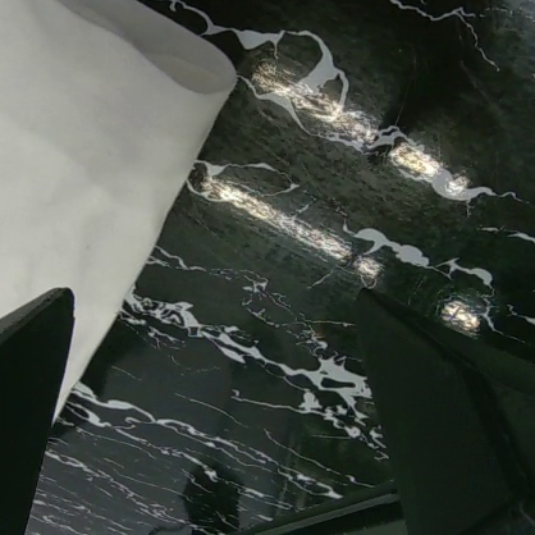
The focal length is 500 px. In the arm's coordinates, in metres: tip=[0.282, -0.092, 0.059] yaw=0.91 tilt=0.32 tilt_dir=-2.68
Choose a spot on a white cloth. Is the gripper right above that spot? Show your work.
White cloth: at (7, 118)
Going straight down, the gripper lands at: (253, 198)
Gap right in the picture: about -0.096 m
Gap up in the picture: about 0.021 m
Picture right, in the arm's axes = (cos(yaw), sin(yaw)) = (cos(0.91), sin(0.91)) = (0.614, 0.790)
Picture up, in the arm's axes = (-sin(yaw), cos(yaw)) = (-0.790, 0.614)
Move = gap right * picture right + gap up * picture up = -0.096 * (0.614, 0.790) + 0.021 * (-0.790, 0.614) = (-0.076, -0.063) m
Goal = tip + move = (0.282, -0.092) + (-0.076, -0.063) = (0.206, -0.155) m
Distance to move = sqrt((-0.076)^2 + (-0.063)^2) = 0.099 m
Lined up (within 0.02 m)? 0.099 >= 0.02, so no
